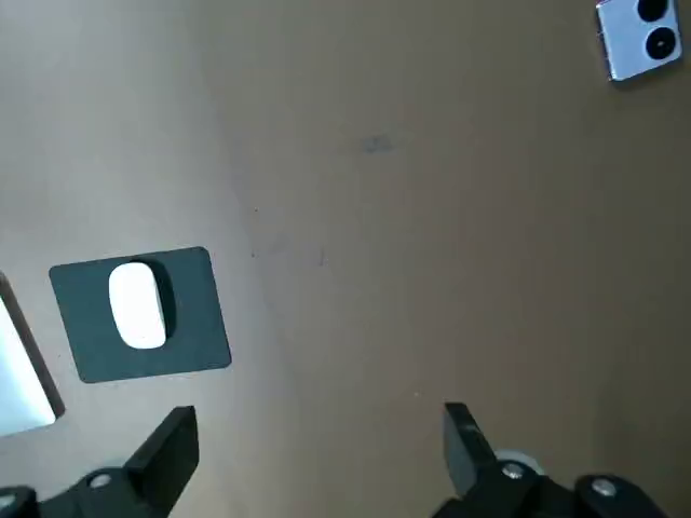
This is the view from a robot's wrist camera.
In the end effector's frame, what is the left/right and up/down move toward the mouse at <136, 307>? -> 10.0 in left, then 1.7 in down
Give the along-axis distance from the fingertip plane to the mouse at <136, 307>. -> Approximately 14.0 in
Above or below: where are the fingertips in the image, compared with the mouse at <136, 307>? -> Below
